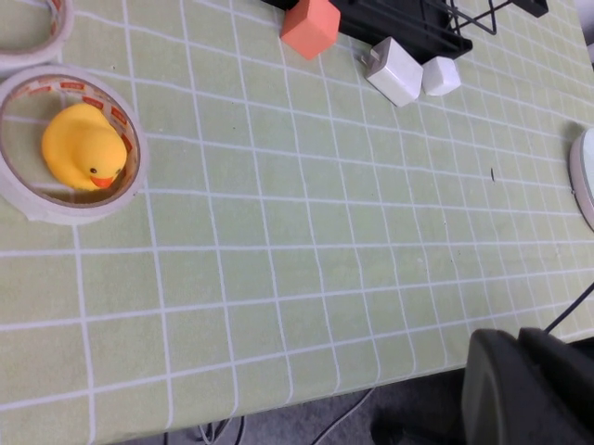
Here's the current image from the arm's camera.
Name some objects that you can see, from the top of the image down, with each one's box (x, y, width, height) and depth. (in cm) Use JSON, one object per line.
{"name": "orange cube", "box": [281, 0, 60, 60], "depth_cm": 48.4}
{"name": "roll of tape", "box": [0, 0, 74, 77], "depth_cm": 35.0}
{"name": "black plastic tray", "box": [263, 0, 209, 64], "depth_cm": 61.3}
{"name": "small white cube", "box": [366, 37, 57, 70], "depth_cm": 55.9}
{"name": "small white cube", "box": [422, 57, 39, 39], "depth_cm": 62.5}
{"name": "roll of tape", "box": [0, 65, 148, 159], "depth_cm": 34.7}
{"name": "yellow rubber duck", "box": [42, 103, 85, 87], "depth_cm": 32.0}

